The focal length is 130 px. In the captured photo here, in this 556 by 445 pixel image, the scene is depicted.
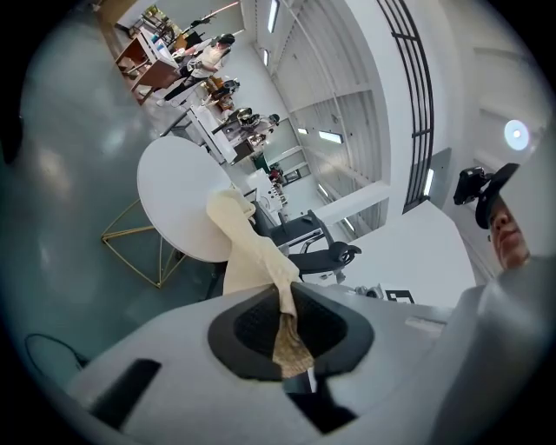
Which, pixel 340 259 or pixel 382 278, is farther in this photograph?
pixel 382 278

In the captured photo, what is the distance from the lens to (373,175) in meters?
2.296

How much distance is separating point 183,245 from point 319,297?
313 millimetres

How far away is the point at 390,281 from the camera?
5.063 ft

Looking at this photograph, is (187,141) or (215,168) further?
(215,168)

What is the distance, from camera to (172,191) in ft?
0.924

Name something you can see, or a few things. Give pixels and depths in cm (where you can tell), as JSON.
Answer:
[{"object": "pants", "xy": [251, 251]}, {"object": "table", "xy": [174, 195], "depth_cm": 28.3}]

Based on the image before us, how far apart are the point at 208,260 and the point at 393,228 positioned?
113.63 inches

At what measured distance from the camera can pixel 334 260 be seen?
2.300 feet

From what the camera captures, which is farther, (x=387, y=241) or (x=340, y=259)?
(x=387, y=241)

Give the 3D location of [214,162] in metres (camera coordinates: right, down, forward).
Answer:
(-0.321, -0.266, 0.555)

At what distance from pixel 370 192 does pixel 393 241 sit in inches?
40.74

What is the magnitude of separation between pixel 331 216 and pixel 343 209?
0.206m

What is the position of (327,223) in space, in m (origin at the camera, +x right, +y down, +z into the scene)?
(0.682, 0.074, 1.928)

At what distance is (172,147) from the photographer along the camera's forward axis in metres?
0.321

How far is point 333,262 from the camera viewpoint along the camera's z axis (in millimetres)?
688

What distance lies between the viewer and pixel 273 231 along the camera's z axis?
1224 mm

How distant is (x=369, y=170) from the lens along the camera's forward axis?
2363 mm
